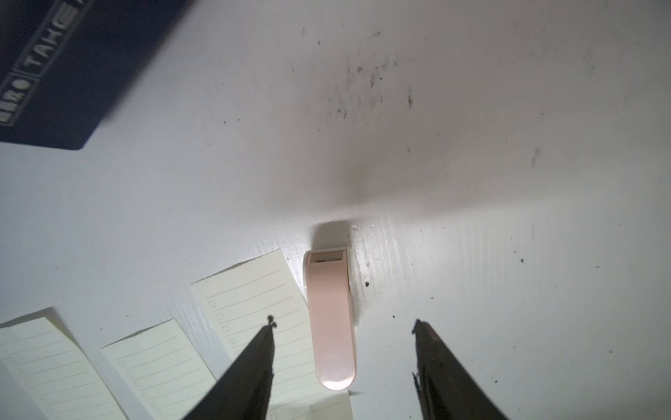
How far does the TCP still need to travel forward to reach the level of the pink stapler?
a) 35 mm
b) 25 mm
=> b
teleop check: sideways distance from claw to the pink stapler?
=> 6 mm left
